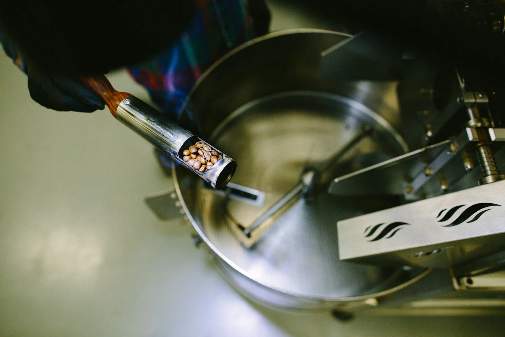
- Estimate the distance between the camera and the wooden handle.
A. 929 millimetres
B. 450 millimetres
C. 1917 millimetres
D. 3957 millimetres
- B.
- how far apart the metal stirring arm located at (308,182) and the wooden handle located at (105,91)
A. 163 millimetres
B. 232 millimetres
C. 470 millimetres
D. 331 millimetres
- C.
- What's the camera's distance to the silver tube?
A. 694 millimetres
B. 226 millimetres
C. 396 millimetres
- C.
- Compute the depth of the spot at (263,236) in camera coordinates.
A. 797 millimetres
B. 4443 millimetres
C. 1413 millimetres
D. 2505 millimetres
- A.
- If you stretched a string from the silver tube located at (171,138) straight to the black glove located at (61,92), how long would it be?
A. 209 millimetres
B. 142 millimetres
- A.
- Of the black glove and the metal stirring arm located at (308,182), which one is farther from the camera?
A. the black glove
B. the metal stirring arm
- B.
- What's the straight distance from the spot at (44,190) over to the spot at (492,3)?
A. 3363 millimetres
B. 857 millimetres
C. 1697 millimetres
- B.
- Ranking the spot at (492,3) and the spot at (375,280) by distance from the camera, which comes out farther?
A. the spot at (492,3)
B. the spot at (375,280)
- B.
